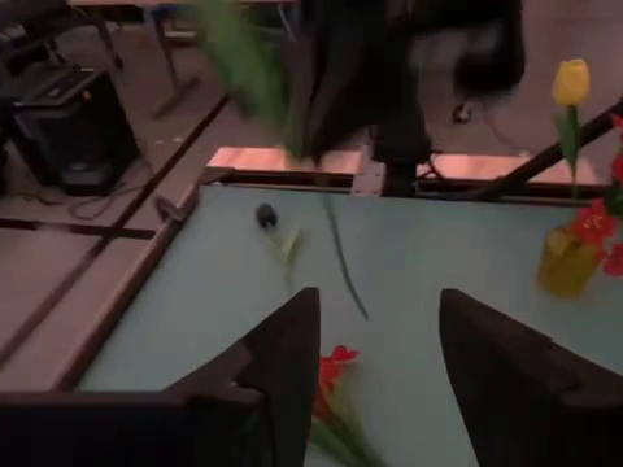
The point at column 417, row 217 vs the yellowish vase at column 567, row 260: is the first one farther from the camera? Yes
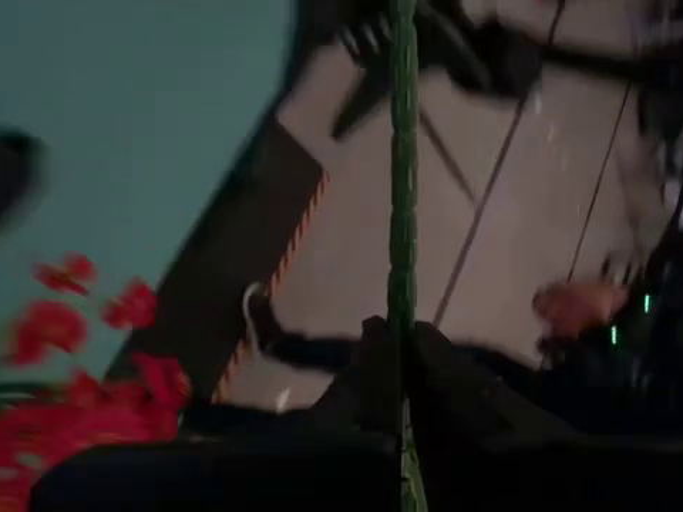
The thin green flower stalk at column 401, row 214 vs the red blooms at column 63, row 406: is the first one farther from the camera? No
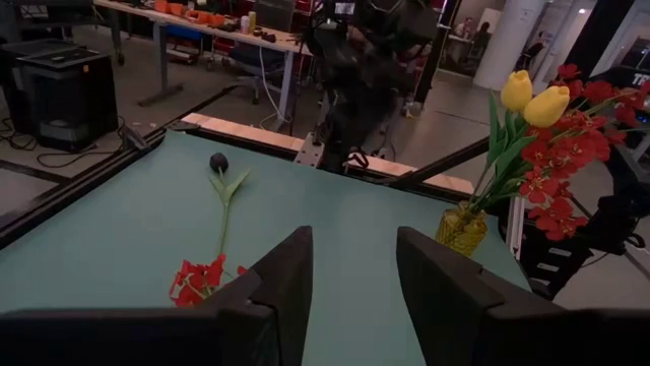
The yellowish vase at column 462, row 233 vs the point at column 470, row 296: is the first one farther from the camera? Yes
